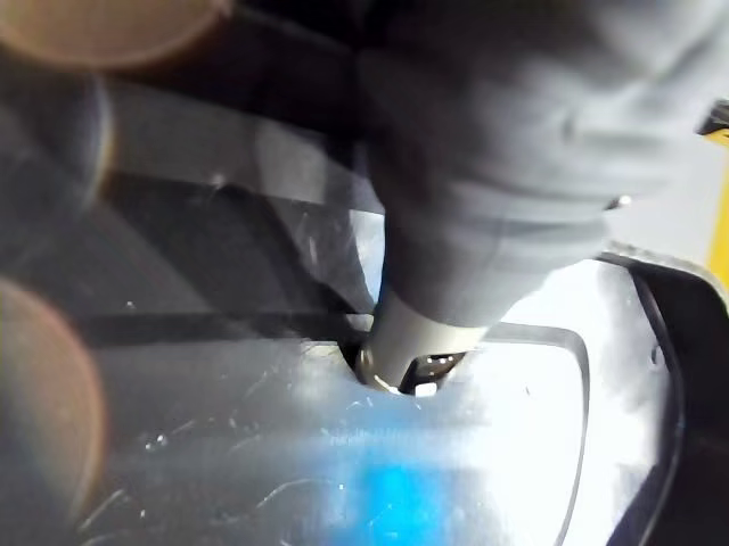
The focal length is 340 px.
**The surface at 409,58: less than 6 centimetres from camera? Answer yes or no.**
No

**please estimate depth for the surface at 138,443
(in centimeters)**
10.9 centimetres

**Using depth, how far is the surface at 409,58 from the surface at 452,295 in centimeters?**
5.8 centimetres

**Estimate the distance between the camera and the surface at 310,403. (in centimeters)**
13.2 centimetres

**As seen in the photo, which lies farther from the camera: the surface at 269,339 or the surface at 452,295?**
The surface at 269,339

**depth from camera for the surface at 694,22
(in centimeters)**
8.5 centimetres

